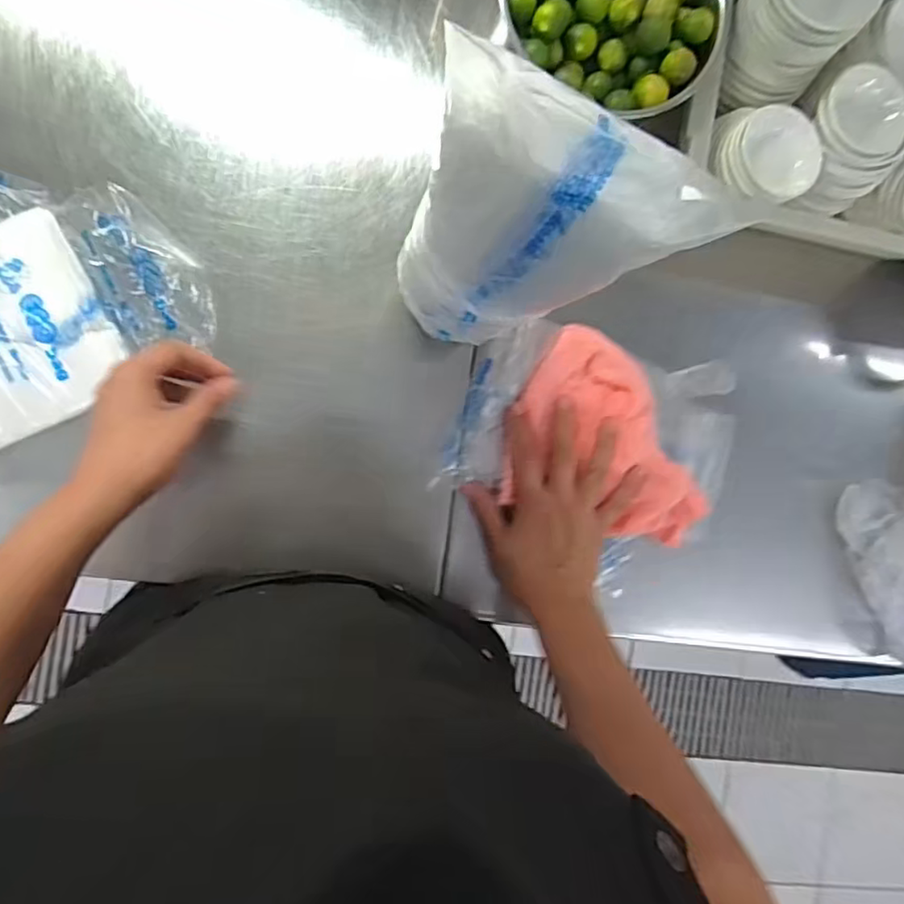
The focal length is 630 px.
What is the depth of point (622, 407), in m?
0.55
